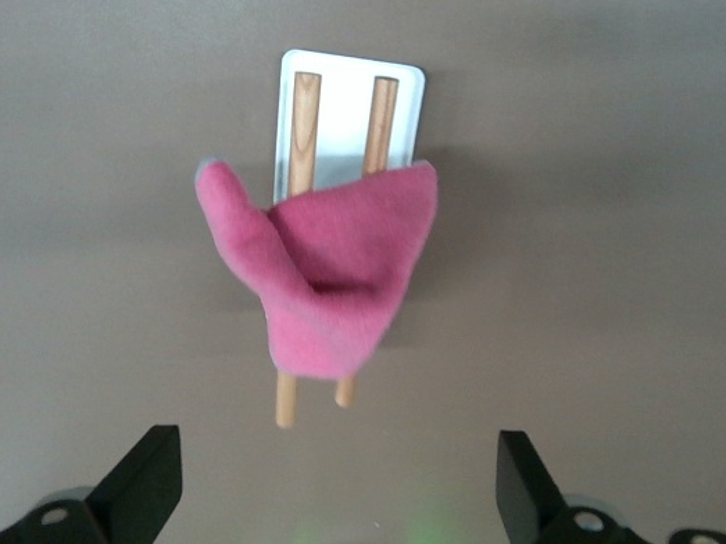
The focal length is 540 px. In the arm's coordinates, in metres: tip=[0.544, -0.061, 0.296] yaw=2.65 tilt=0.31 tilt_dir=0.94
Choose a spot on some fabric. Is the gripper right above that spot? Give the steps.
Fabric: pixel (328, 258)
Where the gripper would land: (364, 272)
Offset right in the image ≈ -0.020 m
Offset up in the image ≈ 0.005 m
Image right, in the arm's axes = (cos(yaw), sin(yaw)) = (cos(2.65), sin(2.65)) = (-0.882, 0.472)
Image up, in the arm's axes = (-sin(yaw), cos(yaw)) = (-0.472, -0.882)
Move = offset right · image right + offset up · image up = -0.020 · (-0.882, 0.472) + 0.005 · (-0.472, -0.882) = (0.015, -0.014) m
Goal = tip + move = (0.544, -0.061) + (0.015, -0.014) = (0.559, -0.075) m
Distance to move = √(0.015² + (-0.014)²) = 0.021 m
Lined up (within 0.02 m)? 0.021 ≥ 0.02, so no
